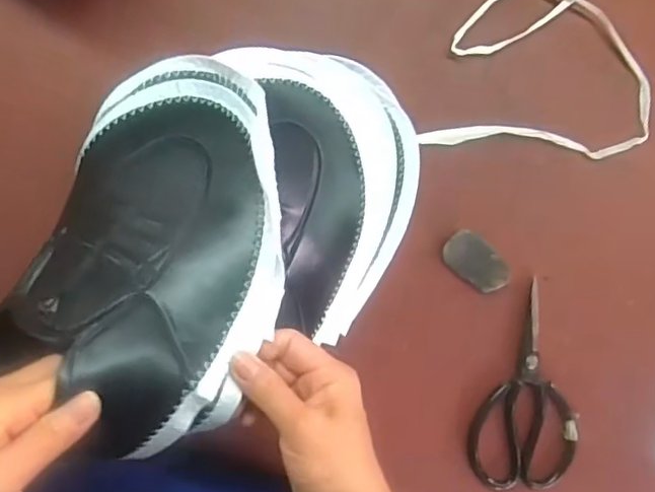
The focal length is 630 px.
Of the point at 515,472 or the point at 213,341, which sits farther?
the point at 515,472

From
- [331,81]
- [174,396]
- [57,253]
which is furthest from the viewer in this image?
[331,81]

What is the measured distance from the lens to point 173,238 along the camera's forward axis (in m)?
0.404

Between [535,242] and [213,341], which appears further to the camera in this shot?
[535,242]

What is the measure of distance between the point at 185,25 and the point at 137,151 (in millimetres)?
153

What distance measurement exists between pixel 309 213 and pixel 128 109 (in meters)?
0.153

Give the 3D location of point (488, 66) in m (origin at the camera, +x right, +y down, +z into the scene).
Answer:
(0.142, -0.158, 0.549)

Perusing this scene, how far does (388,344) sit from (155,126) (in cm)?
26.5

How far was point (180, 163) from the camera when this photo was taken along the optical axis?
1.414 ft

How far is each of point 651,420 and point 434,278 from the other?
25.5 centimetres

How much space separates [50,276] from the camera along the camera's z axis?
1.363 ft

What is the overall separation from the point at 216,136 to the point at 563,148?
1.031 ft

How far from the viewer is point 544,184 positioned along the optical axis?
0.558 m

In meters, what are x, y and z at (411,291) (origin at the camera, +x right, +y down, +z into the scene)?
(0.074, 0.041, 0.549)

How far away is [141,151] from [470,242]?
281mm

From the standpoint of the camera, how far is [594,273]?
0.565 m

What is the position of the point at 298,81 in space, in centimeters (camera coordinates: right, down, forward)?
(-2.2, -12.9, 49.9)

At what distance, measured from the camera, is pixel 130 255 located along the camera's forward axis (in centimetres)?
40.1

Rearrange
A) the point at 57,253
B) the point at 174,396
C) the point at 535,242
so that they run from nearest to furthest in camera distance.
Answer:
the point at 174,396 < the point at 57,253 < the point at 535,242

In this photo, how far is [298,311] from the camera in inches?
18.85

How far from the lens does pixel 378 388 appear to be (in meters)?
0.549

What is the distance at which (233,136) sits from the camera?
0.430 meters

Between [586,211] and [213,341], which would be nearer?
[213,341]
